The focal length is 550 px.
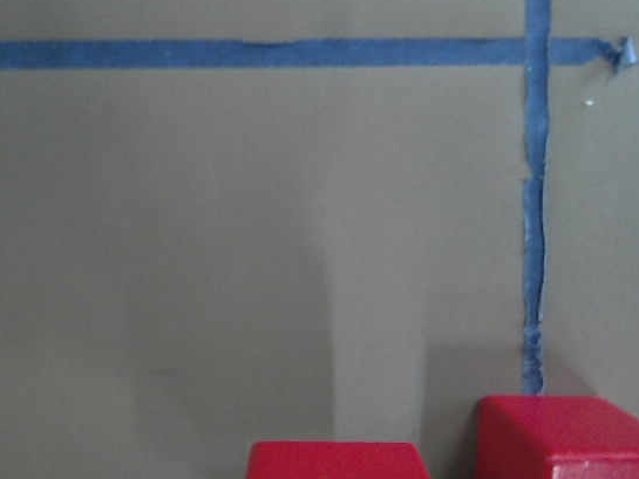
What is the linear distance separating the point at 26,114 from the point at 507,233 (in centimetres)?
18.3

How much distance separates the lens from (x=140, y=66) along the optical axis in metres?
0.19

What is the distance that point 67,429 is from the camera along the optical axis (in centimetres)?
20.1

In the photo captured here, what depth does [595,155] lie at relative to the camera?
213 millimetres

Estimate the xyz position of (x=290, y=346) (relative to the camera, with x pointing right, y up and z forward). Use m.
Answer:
(-0.011, -0.040, 0.207)

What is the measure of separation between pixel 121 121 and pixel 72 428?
11.5cm

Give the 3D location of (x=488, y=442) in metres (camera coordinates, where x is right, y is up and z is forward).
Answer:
(0.063, -0.076, 0.209)

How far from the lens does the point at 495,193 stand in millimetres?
210

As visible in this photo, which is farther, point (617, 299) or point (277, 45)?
point (617, 299)

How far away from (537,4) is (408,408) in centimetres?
16.1

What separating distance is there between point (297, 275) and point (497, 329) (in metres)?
0.08

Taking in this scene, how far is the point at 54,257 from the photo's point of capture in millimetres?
196

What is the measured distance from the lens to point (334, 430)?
211mm

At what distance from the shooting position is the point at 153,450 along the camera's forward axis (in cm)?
20.5

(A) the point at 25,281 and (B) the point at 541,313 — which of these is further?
(B) the point at 541,313

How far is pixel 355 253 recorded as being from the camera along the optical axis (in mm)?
207

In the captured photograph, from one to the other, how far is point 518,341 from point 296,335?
0.285 ft

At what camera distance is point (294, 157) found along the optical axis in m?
0.20

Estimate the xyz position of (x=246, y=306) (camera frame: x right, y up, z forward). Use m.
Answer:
(-0.027, -0.025, 0.204)

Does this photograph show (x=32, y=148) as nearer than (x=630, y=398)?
Yes

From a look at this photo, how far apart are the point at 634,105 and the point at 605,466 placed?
0.436ft
